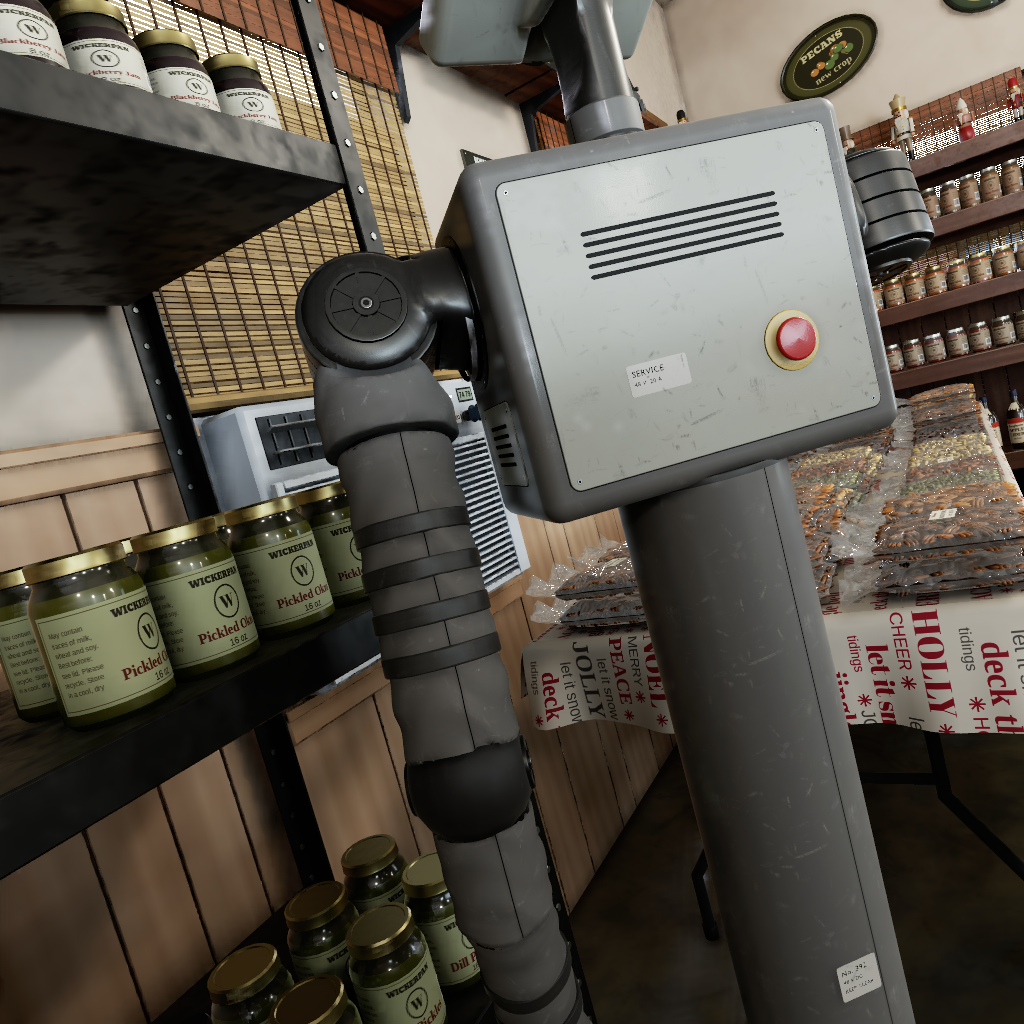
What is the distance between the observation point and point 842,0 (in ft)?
11.697

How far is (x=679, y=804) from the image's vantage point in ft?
6.840

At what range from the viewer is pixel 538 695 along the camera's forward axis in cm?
123.6

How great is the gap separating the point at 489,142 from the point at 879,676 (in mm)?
1727

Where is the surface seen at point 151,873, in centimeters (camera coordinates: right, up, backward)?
(-45.5, -45.6, -95.2)

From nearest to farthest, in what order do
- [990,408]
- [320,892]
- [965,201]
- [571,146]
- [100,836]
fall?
1. [571,146]
2. [320,892]
3. [100,836]
4. [965,201]
5. [990,408]

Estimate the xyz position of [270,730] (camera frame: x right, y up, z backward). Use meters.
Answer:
(-0.352, -0.319, -1.100)

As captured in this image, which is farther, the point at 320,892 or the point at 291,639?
the point at 320,892

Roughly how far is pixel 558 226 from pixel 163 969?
99.3cm

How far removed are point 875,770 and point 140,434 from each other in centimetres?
192.9

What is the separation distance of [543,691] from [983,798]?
1.239 metres

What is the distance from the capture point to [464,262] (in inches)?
23.34

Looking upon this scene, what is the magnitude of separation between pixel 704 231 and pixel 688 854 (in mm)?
1681

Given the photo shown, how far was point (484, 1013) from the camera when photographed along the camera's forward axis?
0.765m

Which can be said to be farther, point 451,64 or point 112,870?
point 112,870

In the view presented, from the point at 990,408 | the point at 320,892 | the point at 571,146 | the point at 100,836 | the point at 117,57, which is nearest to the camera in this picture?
the point at 571,146

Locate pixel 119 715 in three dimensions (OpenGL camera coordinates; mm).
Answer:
(-279, -145, -536)

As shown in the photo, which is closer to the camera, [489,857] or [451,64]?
[489,857]

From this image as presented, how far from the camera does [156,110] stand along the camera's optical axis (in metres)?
0.615

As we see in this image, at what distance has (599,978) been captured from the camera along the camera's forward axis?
5.007ft

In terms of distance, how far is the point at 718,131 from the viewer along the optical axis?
0.575 metres

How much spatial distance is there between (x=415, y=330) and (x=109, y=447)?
599mm

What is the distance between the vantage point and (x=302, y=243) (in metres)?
1.348
